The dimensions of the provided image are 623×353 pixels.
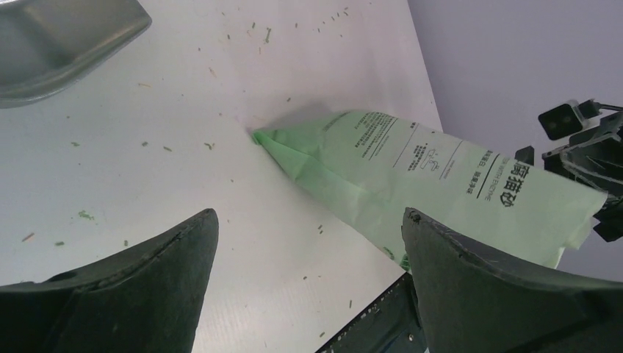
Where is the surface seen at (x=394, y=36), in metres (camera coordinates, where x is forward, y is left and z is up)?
(0.659, -0.171, 0.296)

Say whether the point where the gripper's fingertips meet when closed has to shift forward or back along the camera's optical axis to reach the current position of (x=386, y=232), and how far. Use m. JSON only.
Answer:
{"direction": "forward", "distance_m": 0.136}

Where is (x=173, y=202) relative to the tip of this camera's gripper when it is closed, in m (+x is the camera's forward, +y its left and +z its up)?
(0.110, 0.114, -0.003)

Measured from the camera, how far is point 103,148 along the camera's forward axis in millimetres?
230

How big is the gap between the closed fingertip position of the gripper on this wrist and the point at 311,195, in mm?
230

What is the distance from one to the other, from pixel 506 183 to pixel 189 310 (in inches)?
9.85

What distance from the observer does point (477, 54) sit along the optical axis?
2.348 feet

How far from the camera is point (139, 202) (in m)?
0.241

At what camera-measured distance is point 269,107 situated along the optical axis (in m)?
0.358

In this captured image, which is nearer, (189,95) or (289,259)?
(189,95)

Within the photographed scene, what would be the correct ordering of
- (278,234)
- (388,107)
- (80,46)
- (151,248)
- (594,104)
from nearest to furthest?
(151,248) < (80,46) < (278,234) < (594,104) < (388,107)

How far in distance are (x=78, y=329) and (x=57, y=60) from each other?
0.234 metres

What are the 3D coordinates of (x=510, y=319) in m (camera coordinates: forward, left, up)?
(0.067, -0.042, -0.030)

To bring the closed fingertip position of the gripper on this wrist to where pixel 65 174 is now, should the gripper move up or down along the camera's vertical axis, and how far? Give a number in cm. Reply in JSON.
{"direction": "up", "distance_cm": 2.0}

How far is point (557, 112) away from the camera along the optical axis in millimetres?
411

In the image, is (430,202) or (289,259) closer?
(430,202)

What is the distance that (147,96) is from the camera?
0.260 meters

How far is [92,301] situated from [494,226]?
0.258 meters

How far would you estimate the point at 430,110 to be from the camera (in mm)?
717

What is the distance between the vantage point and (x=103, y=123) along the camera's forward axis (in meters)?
0.233

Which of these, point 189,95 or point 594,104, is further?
point 594,104

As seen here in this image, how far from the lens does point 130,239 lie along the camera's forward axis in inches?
9.10

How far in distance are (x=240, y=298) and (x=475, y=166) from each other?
23.9 centimetres

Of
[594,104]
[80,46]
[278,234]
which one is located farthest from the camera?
[594,104]

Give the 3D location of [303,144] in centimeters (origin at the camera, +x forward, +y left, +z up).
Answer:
(32.7, 1.0, 3.4)

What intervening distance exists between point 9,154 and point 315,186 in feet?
0.758

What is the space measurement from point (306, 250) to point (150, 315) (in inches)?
10.88
